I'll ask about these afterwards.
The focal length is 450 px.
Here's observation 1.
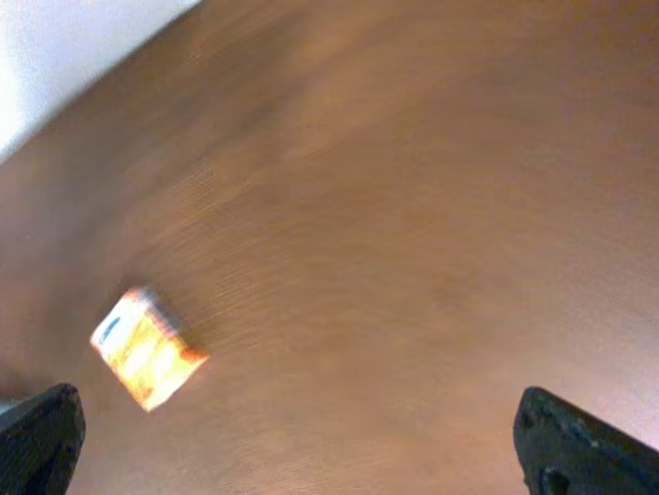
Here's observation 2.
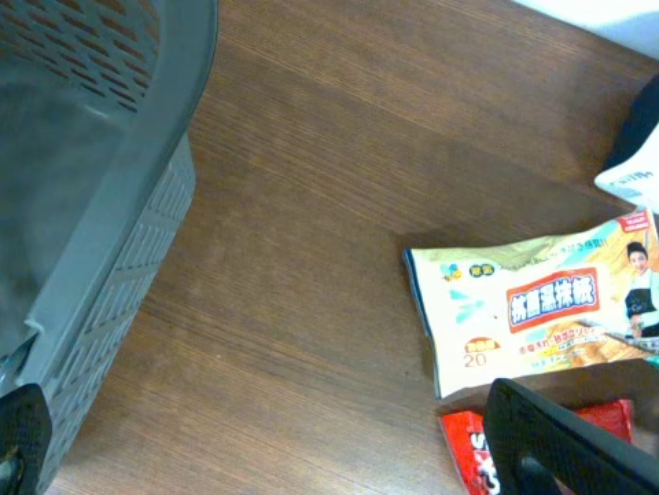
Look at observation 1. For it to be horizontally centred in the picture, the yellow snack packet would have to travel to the right.
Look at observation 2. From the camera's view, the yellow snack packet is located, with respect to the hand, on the right.
